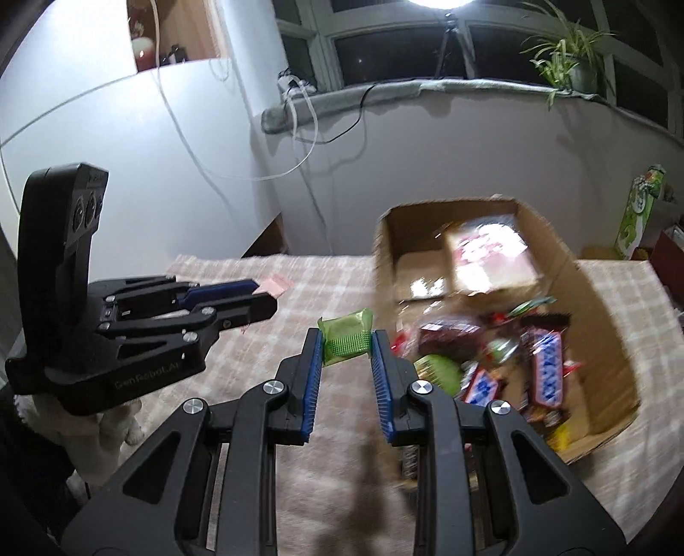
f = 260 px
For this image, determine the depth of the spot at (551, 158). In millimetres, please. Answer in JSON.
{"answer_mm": 446}
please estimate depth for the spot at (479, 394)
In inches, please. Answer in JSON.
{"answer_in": 5.4}
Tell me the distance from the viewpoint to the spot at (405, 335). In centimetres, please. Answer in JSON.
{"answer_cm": 19.0}
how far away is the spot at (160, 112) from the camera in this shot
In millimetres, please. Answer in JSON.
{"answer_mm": 351}
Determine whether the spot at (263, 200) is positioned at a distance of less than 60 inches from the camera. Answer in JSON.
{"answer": true}
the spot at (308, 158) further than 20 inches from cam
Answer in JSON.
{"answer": true}
